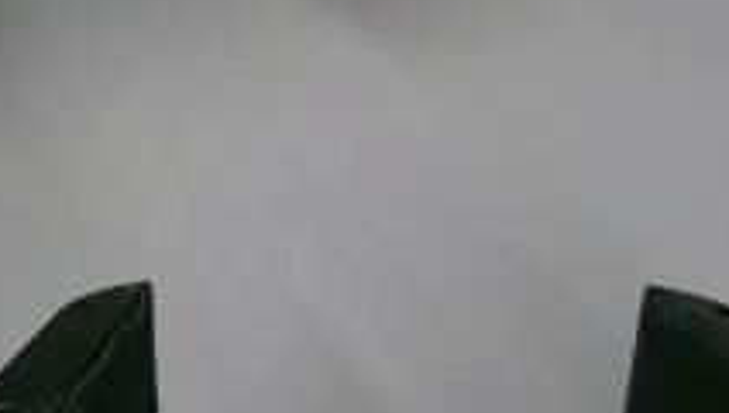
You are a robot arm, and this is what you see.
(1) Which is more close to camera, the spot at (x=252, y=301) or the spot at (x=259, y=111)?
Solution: spot at (x=252, y=301)
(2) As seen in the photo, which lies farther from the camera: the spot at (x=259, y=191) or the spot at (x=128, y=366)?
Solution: spot at (x=259, y=191)
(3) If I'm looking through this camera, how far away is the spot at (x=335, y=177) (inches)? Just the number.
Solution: 9.4
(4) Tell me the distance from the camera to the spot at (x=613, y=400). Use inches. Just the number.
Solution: 7.2
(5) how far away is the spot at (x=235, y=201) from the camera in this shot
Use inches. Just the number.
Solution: 9.3
